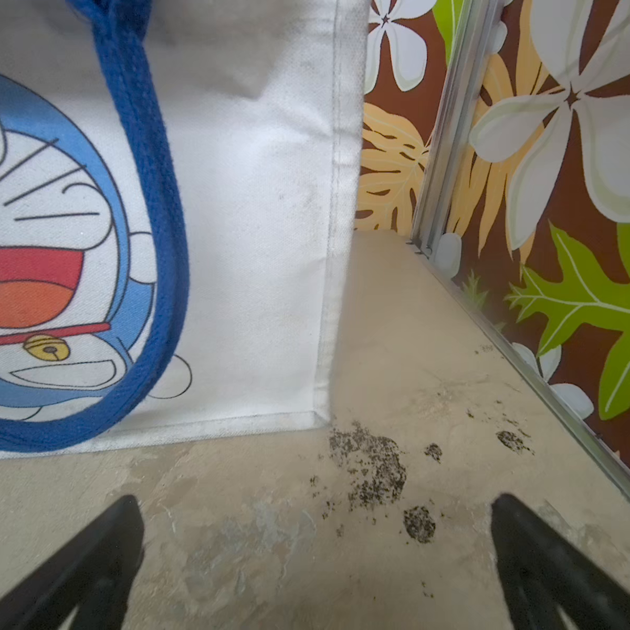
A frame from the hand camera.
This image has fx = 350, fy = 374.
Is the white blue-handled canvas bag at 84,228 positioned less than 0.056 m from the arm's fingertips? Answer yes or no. no
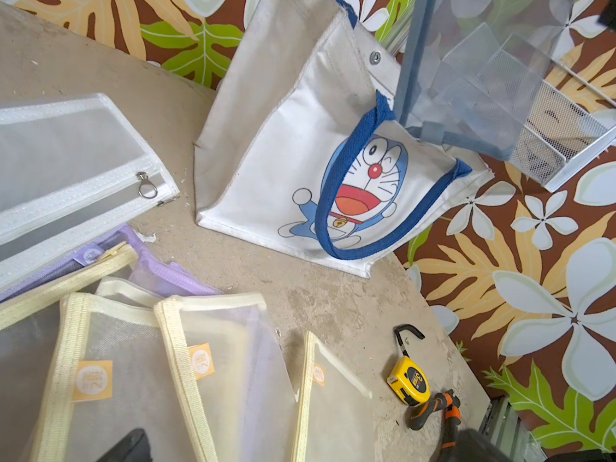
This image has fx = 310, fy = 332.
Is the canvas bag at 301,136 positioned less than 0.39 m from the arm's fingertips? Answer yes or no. yes
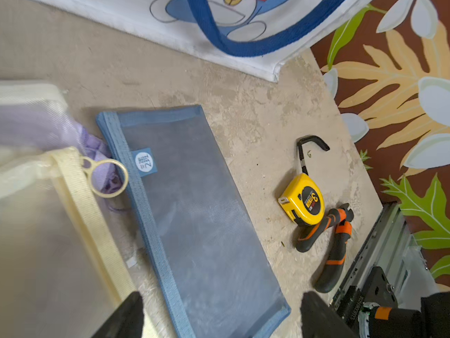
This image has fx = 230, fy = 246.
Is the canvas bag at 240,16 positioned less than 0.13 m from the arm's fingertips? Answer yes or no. no
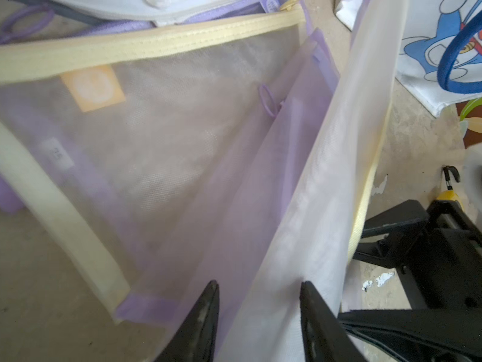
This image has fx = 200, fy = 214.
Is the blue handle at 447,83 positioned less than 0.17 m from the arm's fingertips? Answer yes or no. no
